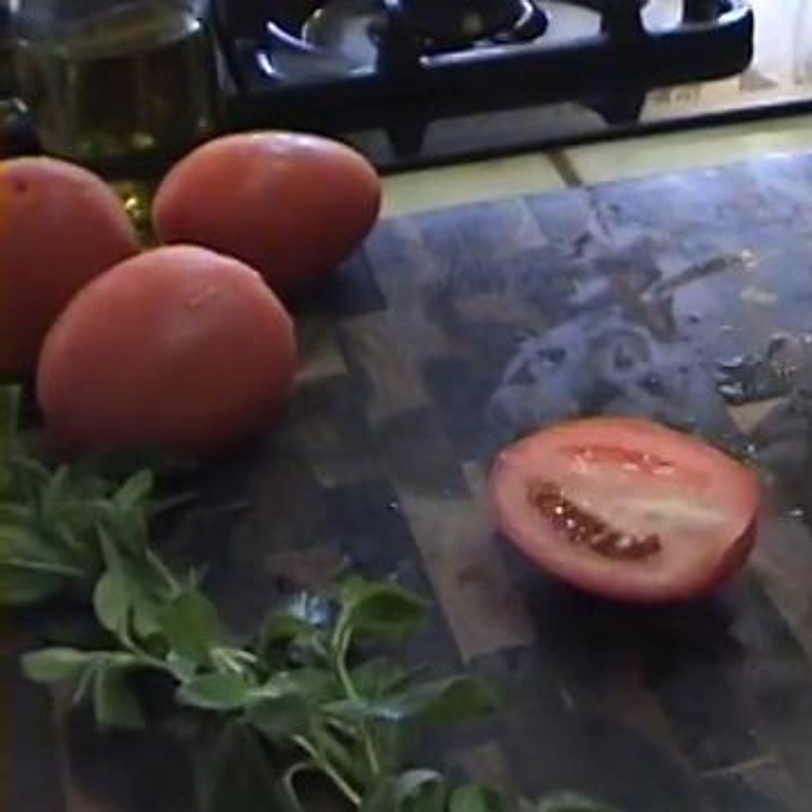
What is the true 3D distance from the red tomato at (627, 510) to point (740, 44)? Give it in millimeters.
Approximately 309 millimetres.
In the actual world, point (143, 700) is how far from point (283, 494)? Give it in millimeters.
Approximately 97 millimetres.
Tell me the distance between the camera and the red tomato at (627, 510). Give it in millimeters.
Approximately 922 millimetres.
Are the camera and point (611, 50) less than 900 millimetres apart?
No.
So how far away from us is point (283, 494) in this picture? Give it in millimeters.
Approximately 952 millimetres.
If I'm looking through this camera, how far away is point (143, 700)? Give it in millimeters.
Approximately 870 millimetres.
